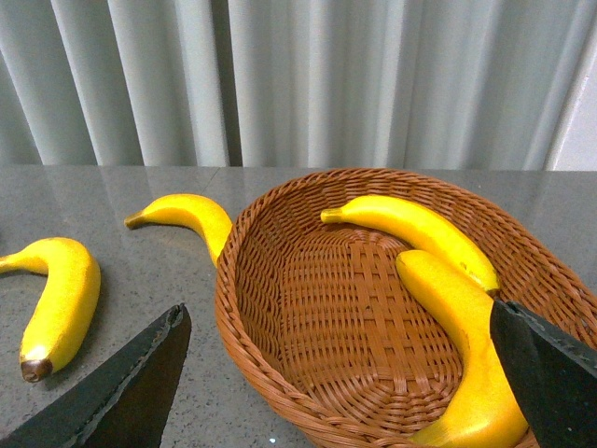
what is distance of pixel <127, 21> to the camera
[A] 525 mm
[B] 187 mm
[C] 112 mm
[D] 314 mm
[A]
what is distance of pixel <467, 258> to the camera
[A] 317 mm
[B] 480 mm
[A]
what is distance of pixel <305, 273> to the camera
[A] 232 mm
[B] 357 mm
[B]
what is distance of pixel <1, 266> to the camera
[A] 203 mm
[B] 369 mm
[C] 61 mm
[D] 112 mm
[B]
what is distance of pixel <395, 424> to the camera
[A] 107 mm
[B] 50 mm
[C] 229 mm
[C]
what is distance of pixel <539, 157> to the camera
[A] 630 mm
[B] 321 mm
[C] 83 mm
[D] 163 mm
[A]
